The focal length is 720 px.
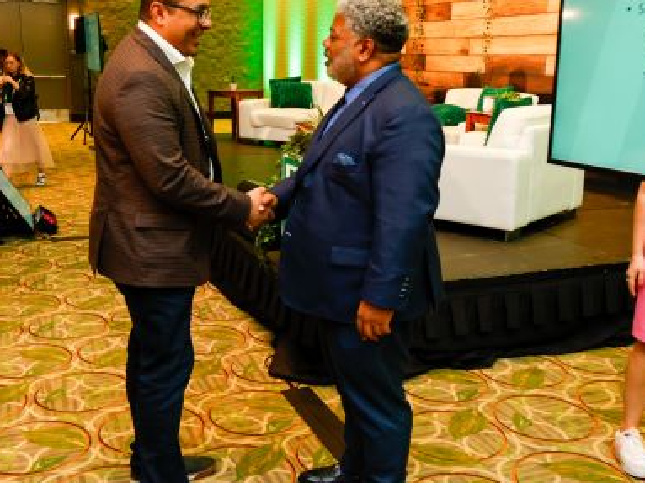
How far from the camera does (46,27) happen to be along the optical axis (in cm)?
1249

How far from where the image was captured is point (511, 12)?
696 centimetres

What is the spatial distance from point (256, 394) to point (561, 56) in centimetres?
205

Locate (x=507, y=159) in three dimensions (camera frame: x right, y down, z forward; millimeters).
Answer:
(1097, -493, 4310)

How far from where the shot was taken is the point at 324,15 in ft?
35.7

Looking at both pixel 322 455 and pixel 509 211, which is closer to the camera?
pixel 322 455

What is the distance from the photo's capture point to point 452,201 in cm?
457

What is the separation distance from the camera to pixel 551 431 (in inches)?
112

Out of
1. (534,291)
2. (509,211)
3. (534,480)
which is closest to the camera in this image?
(534,480)

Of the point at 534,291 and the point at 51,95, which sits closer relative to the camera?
the point at 534,291

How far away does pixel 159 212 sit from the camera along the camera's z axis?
1.90 metres

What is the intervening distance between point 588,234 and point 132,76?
3.51 m

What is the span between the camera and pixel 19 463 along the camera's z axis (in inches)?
98.7

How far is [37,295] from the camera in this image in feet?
14.0

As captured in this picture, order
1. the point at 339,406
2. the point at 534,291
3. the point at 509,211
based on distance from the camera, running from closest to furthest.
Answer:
the point at 339,406
the point at 534,291
the point at 509,211

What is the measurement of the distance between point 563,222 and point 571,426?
2312 millimetres

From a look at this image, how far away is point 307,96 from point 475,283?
6.42 meters

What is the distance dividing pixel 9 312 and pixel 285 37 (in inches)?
374

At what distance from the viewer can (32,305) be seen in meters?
4.08

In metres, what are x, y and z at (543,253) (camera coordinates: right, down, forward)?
(1.21, 0.06, 4.03)

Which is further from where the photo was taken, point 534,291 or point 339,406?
point 534,291

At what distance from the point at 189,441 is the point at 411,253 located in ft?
4.38

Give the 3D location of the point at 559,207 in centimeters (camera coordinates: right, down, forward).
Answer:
(159, -23, 489)
